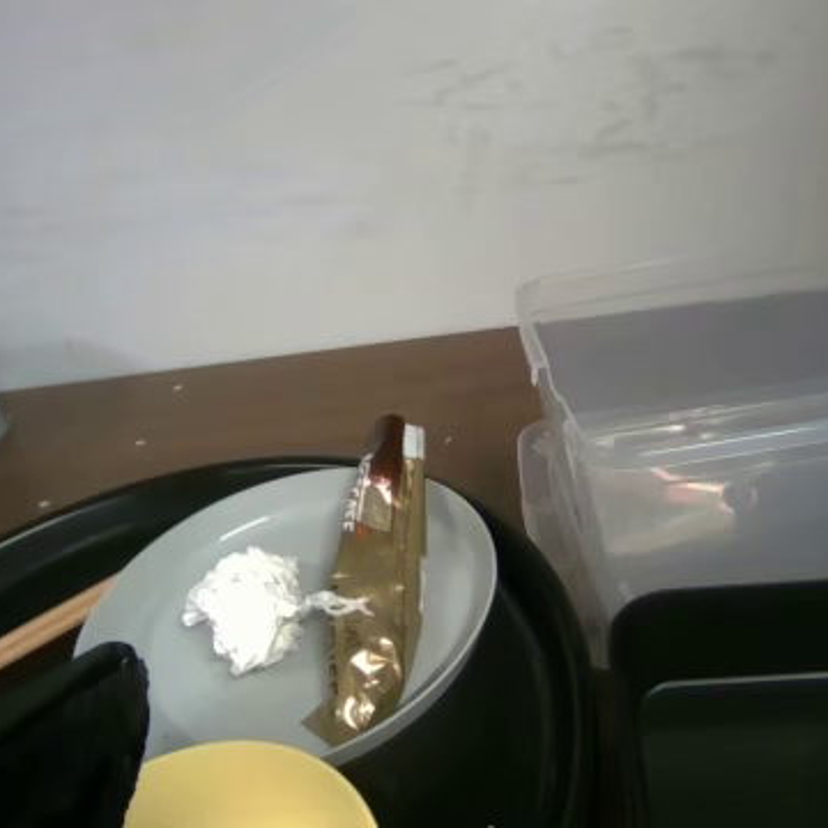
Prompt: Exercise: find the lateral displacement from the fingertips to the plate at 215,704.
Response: 0.119 metres to the left.

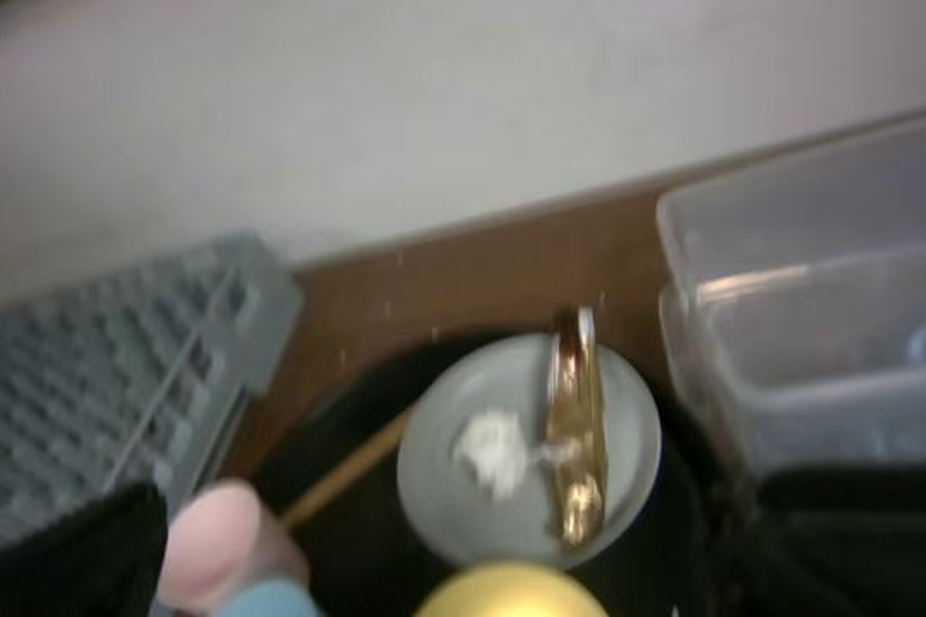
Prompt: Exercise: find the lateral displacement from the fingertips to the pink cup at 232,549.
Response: 0.127 metres to the left.

